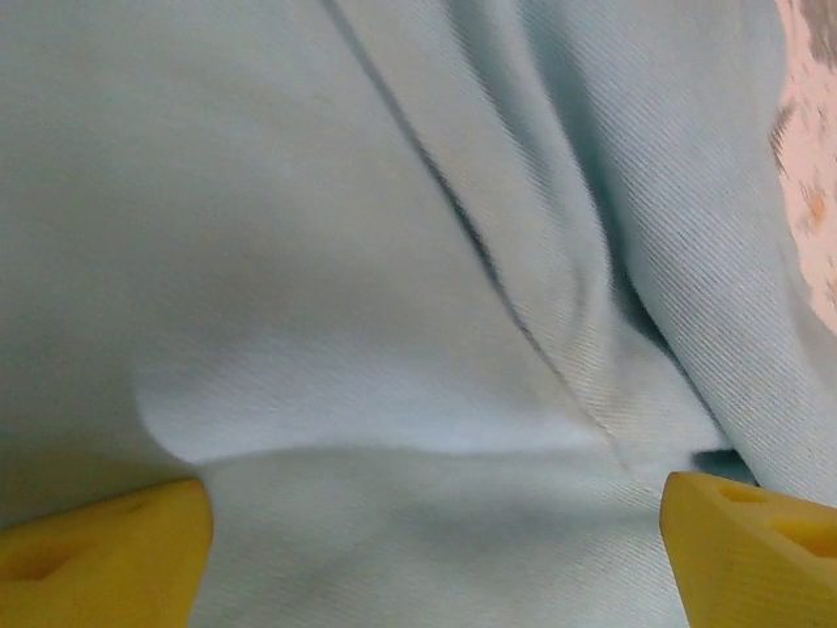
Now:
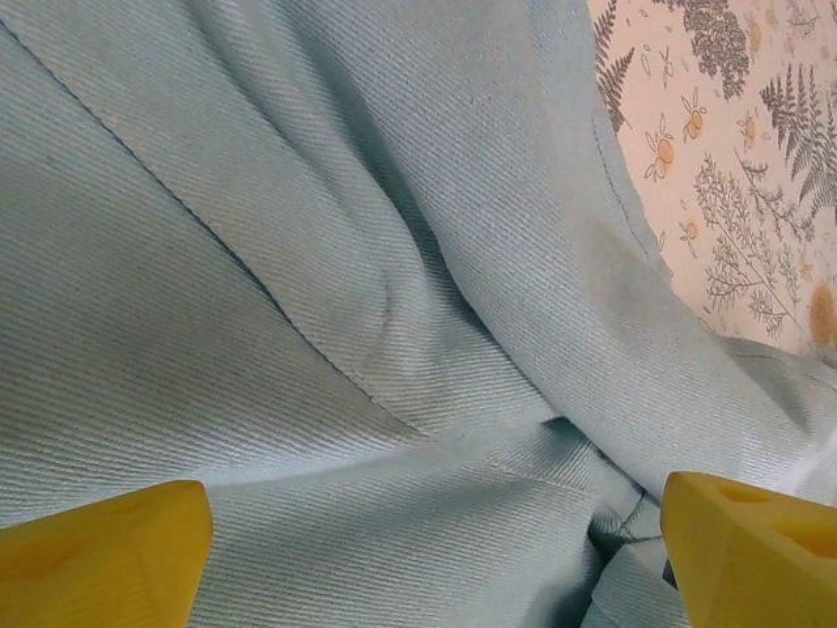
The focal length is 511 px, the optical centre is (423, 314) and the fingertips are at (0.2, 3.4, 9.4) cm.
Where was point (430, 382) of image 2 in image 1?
[613, 381]
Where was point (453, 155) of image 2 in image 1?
[672, 151]
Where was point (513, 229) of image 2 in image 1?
[721, 233]
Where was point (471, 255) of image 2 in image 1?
[669, 255]
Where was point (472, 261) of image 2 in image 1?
[669, 261]
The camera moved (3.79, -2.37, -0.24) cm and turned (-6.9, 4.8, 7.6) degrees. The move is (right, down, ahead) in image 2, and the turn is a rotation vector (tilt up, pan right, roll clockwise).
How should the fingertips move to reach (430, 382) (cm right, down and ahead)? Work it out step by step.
Same point in image 1: (613, 381)
Lens distortion: small
Without the rotation = (613, 381) rotated by (6.9, -4.8, -7.6) degrees = (568, 296)
Disparity in x = 568 - 430 = 138 px
Pixels from centre = 568 - 423 = 145 px
Depth = (focal length * move right - pixels from centre * move ahead) / disparity = (511 * 3.79 - 145 * (-0.24)) / 138 = (1936.69 - (-34.8)) / 138 = 1971.49 / 138 = 14.3 cm
Right of the camera = (x - centre x) * depth / focal length = (430 - 423) * 14.3 / 511 = 0.2 cm
Down from the camera = (y - centre y) * depth / focal length = (382 - 314) * 14.3 / 511 = 1.9 cm
Offset = (right, down, depth) - fingertips = (0.2, 1.9, 14.3) - (0.2, 3.4, 9.4) = (0.0, -1.5, 4.9) cm
Between the fingers? no
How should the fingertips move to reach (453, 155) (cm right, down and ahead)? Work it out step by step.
Same point in image 1: (672, 151)
Lens distortion: small
Without the rotation = (672, 151) rotated by (6.9, -4.8, -7.6) degrees = (604, 58)
Disparity in x = 604 - 453 = 151 px
Pixels from centre = 604 - 423 = 181 px
Depth = (focal length * move right - pixels from centre * move ahead) / disparity = (511 * 3.79 - 181 * (-0.24)) / 151 = (1936.69 - (-43.44)) / 151 = 1980.13 / 151 = 13.1 cm
Right of the camera = (x - centre x) * depth / focal length = (453 - 423) * 13.1 / 511 = 0.8 cm
Down from the camera = (y - centre y) * depth / focal length = (155 - 314) * 13.1 / 511 = -4.1 cm
Offset = (right, down, depth) - fingertips = (0.8, -4.1, 13.1) - (0.2, 3.4, 9.4) = (0.6, -7.5, 3.7) cm
Between the fingers? no
